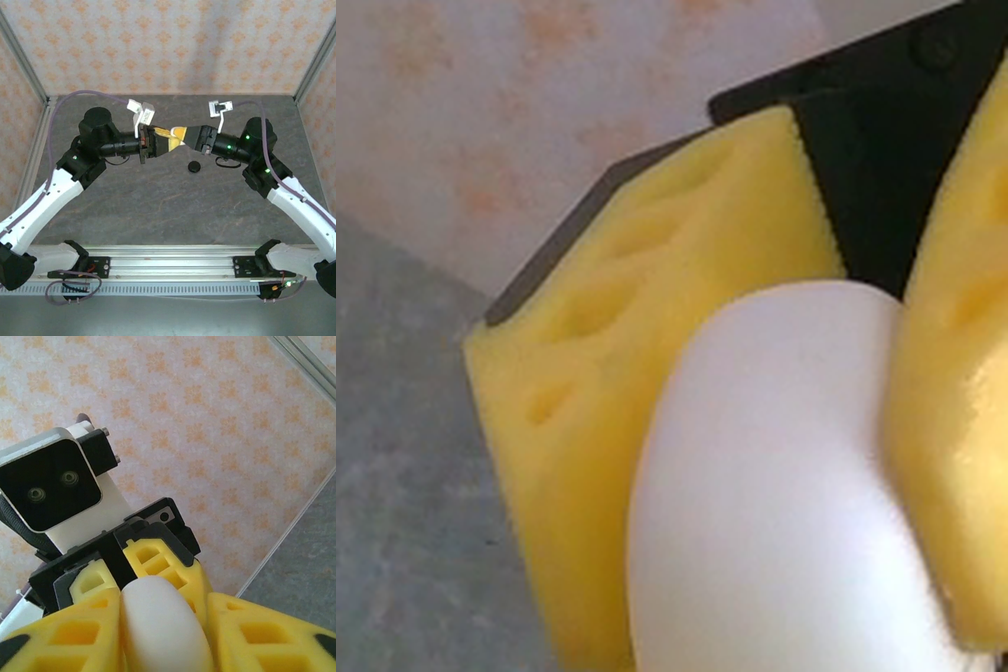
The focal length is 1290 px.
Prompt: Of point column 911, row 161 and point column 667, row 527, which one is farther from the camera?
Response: Point column 911, row 161

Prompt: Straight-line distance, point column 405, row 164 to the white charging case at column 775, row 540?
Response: 76.9 cm

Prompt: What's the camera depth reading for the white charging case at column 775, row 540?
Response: 7.1 cm

